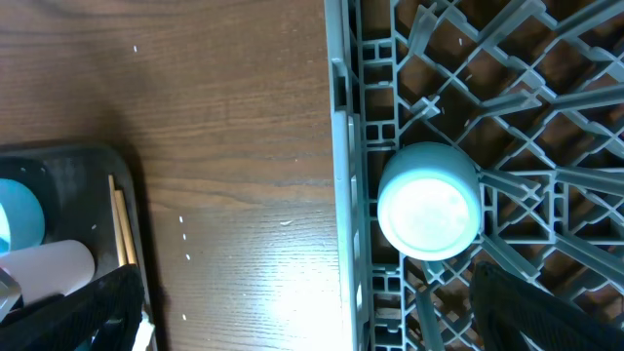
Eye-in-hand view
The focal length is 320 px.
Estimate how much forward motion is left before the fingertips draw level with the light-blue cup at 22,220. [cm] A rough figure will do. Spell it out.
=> twenty-two centimetres
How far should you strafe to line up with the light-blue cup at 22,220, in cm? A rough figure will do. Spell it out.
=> left: thirty-two centimetres
